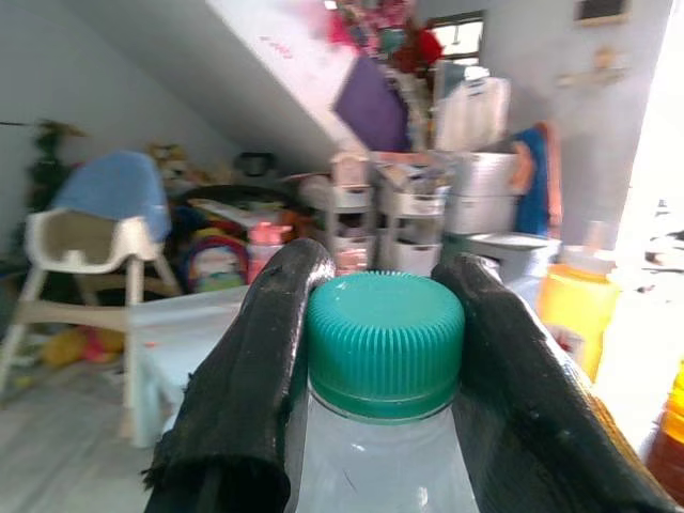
Q1. How far is the surface at x=339, y=299 from where the picture was taken in millimetres? Return JSON.
A1. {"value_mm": 81}

Q2. I'd like the distance from the camera to the surface at x=464, y=448. I need it in millimetres. Return JSON.
A2. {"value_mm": 80}

Q3. What's the as-the-crow-flies distance from the surface at x=430, y=461 to the surface at x=359, y=470 in millimetres? Return JSON.
A3. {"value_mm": 14}

Q4. does the surface at x=359, y=470 sit further than 140 millimetres away from the lens
Return JSON.
A4. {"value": false}

Q5. What is the depth separation between the surface at x=430, y=461 and the surface at x=566, y=317, the farther of the two in millimetres? Return JSON.
A5. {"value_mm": 228}

